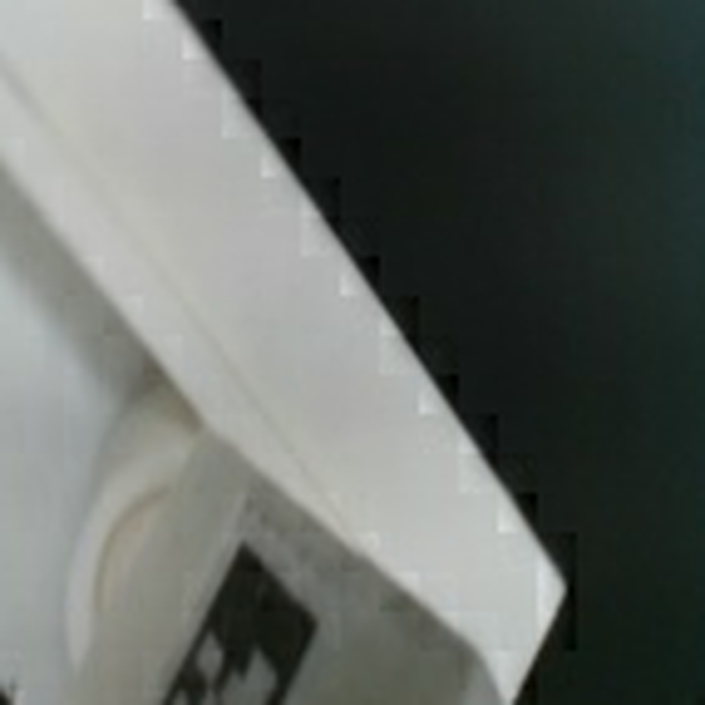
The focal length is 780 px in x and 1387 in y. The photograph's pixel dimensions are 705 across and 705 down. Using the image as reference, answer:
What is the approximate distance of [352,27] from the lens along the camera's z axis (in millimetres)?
154

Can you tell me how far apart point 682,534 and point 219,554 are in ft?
0.388

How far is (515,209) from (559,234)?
0.41 inches

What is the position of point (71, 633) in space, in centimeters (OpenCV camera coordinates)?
(-5.8, 3.2, 15.7)

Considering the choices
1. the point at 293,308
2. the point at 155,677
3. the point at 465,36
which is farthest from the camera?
the point at 465,36

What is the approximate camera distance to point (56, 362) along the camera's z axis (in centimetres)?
15.1

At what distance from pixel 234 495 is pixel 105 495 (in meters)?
0.051

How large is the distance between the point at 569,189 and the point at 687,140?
0.026m

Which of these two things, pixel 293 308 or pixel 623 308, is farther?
pixel 623 308

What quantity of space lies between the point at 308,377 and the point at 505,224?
5.3 cm

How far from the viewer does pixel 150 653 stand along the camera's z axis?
4.26 inches

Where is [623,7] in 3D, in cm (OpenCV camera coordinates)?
(5.5, -4.0, 16.3)

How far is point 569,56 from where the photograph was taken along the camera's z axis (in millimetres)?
162

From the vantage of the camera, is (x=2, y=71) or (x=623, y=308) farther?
(x=623, y=308)

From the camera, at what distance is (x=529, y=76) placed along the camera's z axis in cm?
16.2

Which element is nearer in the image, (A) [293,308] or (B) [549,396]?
(A) [293,308]

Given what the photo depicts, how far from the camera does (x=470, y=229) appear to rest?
0.163 meters

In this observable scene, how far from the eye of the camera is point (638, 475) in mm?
178

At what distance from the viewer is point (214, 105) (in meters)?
0.125

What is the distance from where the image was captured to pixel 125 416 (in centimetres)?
15.5

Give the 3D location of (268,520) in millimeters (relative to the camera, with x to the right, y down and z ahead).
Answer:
(-12, 13, 107)

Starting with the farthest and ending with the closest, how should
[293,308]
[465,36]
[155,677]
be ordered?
[465,36], [293,308], [155,677]

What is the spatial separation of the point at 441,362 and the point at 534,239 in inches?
0.96
